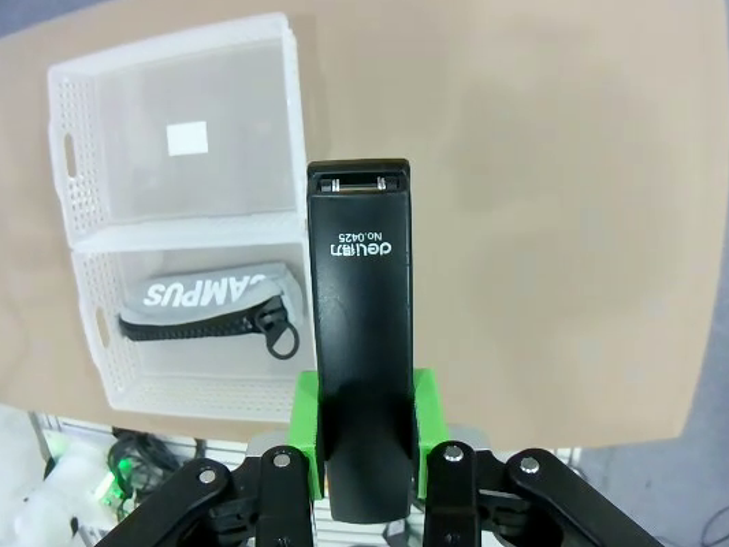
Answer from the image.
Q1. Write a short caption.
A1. A green-tipped gripper holds a black stapler beside white plastic baskets on a brown surface.

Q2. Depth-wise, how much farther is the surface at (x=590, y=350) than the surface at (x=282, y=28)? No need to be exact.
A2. 14 centimetres.

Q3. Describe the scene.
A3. A gripper with green fingertips holds a black Deli stapler over a brown surface. To the left are two white basket sections, one with a white sticker and the other holding a grey pouch with a black zipper. Cables and some equipment can be seen at the lower left.

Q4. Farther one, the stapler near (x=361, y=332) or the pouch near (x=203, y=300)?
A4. The pouch.

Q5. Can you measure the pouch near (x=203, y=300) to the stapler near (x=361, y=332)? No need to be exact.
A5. 45 centimetres.

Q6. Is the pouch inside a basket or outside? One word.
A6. Inside

